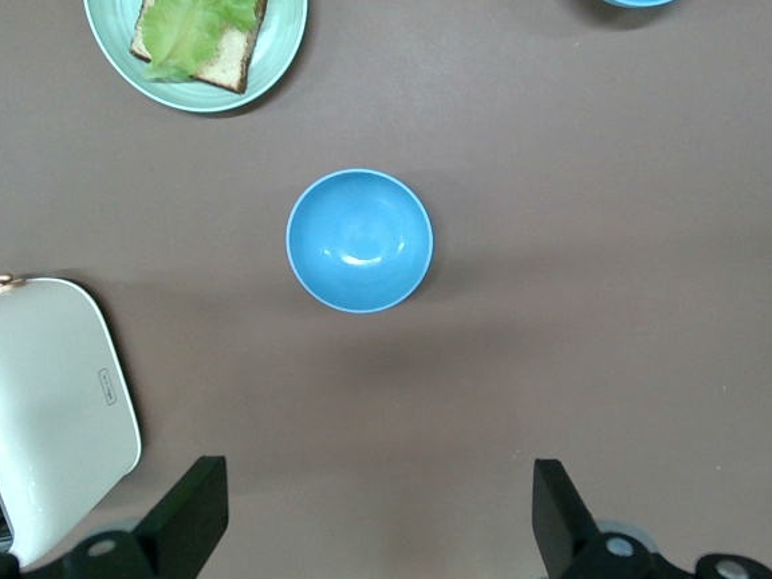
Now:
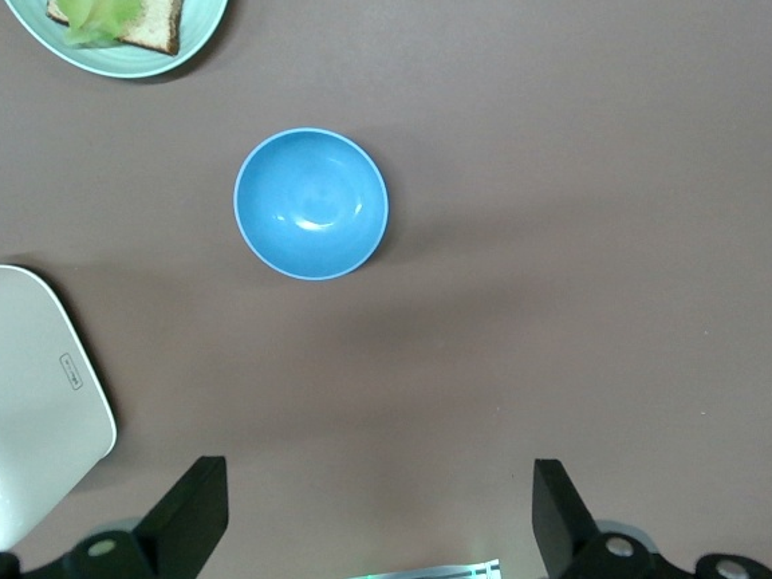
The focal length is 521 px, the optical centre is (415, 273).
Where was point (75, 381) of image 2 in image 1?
[110, 396]
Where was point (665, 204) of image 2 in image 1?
[692, 262]
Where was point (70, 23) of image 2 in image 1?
[152, 60]
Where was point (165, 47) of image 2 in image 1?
[235, 86]
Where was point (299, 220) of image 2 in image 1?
[343, 255]
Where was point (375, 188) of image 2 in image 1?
[420, 228]
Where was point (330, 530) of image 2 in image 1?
[342, 565]
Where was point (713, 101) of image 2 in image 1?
[741, 168]
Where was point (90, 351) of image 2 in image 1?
[124, 368]
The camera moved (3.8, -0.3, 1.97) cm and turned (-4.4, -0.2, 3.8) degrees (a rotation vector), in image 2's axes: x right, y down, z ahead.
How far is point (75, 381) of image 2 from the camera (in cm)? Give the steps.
Same point in image 1: (110, 396)
Lens distortion: small
Corrected for the turn = (110, 396) rotated by (4.4, 0.2, -3.8) degrees = (125, 374)
Parallax in x = 125 − 75 = 50 px
Pixels from centre = 125 − 415 = -290 px
Depth = (focal length × move right − pixels from centre × move ahead) / parallax = (521 × 3.8 − (-290) × 1.97) / 50 = (1979.8 − (-571.3)) / 50 = 2551.1 / 50 = 51.0 cm
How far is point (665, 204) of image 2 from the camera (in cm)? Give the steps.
Same point in image 1: (692, 262)
Lens distortion: small
Corrected for the turn = (692, 262) rotated by (4.4, 0.2, -3.8) degrees = (693, 203)
Parallax in x = 693 − 665 = 28 px
Pixels from centre = 693 − 415 = 278 px
Depth = (focal length × move right − pixels from centre × move ahead) / parallax = (521 × 3.8 − 278 × 1.97) / 28 = (1979.8 − 547.66) / 28 = 1432.14 / 28 = 51.1 cm
